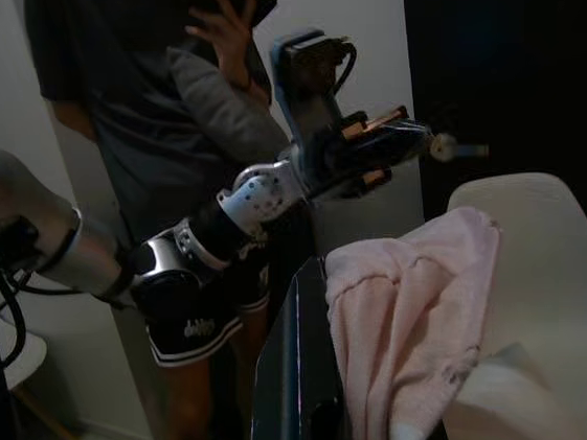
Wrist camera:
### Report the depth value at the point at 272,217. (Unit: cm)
The camera is 41.3 centimetres from the point at 272,217.

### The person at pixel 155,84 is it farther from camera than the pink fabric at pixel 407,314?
Yes

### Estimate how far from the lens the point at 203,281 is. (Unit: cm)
The depth is 44.3 centimetres.

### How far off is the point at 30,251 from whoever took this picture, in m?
Looks like 0.331 metres.

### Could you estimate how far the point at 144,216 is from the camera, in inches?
About 36.0 inches.

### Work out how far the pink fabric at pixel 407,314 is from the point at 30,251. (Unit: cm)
I get 34.2 centimetres.

